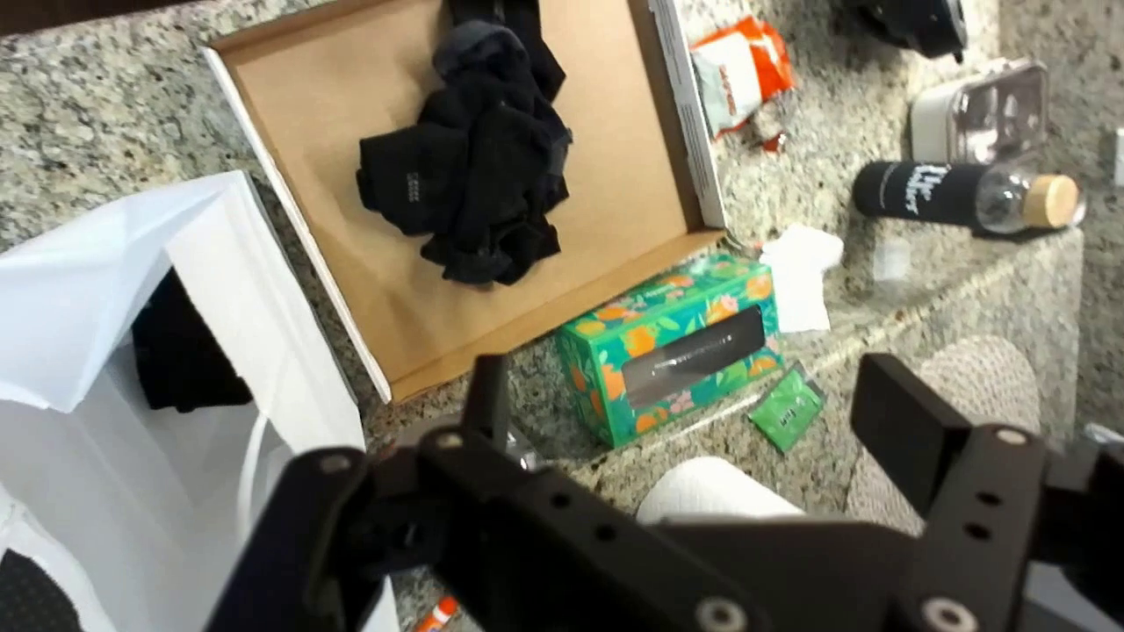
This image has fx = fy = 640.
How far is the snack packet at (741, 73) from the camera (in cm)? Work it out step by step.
Actual span ≈ 9.4 cm
Edges: (700, 93), (786, 52)
Span in the image = √((786 - 700)² + (93 - 52)²) = 95 px
Distance = focal length · actual span / span in the image = 640 · 9.4 / 95 = 63.3 cm
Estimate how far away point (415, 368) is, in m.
0.625
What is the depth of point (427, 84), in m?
0.569
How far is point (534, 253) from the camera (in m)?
0.607
